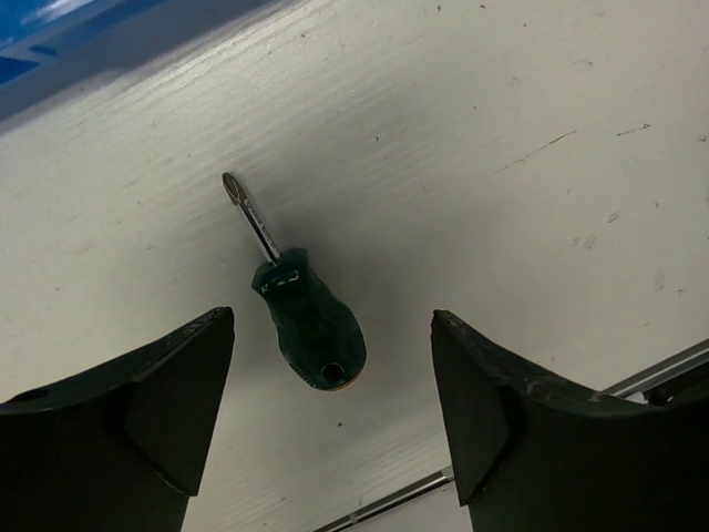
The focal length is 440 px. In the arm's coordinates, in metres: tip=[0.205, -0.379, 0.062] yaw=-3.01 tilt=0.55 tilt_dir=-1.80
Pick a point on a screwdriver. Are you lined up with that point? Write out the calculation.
Screwdriver: at (321, 340)
Spot straight below the gripper: (320, 290)
Gap right in the image ~ -0.001 m
Gap up in the image ~ -0.019 m
Image right, in the arm's axes = (cos(yaw), sin(yaw)) = (cos(-3.01), sin(-3.01)) = (-0.991, -0.131)
Image up, in the arm's axes = (-sin(yaw), cos(yaw)) = (0.131, -0.991)
Move = gap right * image right + gap up * image up = -0.001 * (-0.991, -0.131) + (-0.019) * (0.131, -0.991) = (-0.001, 0.019) m
New position = tip + move = (0.205, -0.379) + (-0.001, 0.019) = (0.204, -0.360) m
Length of the move = sqrt((-0.001)**2 + 0.019**2) = 0.019 m
Lined up (within 0.02 m)? 0.019 < 0.02, so yes
